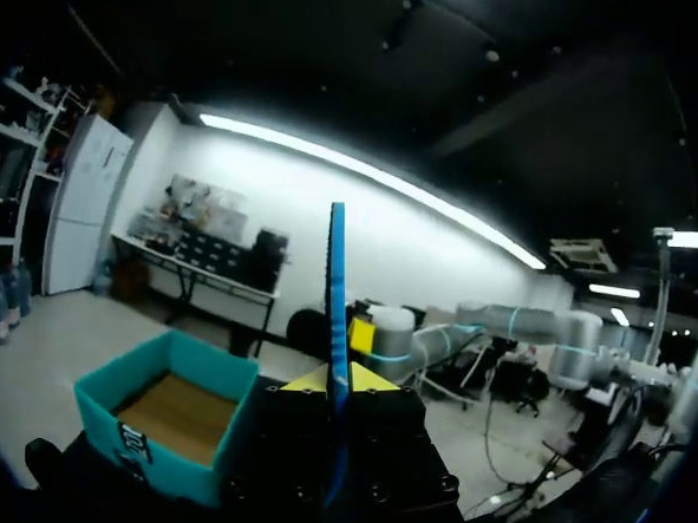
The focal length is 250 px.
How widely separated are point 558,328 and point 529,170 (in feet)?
10.21

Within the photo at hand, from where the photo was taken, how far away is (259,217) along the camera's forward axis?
9.580ft

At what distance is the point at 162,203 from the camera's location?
8.586 ft

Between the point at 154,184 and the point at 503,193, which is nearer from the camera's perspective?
the point at 154,184

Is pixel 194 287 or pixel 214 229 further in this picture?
pixel 194 287

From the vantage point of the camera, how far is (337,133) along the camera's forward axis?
2773 mm

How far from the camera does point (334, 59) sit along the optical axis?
1.98 metres

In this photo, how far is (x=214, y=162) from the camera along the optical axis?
2.81m

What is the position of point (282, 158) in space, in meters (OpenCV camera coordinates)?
(-0.865, -1.360, 3.015)

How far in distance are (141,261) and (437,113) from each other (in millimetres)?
4229

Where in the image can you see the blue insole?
[336,276]

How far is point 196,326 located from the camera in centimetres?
252.8

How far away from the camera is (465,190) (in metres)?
3.27

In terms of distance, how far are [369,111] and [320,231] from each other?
66.85 inches

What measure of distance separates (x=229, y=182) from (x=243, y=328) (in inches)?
74.87

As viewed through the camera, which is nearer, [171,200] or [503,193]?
[171,200]

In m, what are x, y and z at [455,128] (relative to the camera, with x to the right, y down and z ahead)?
(1.086, -1.376, 2.130)

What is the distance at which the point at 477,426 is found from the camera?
208.7cm
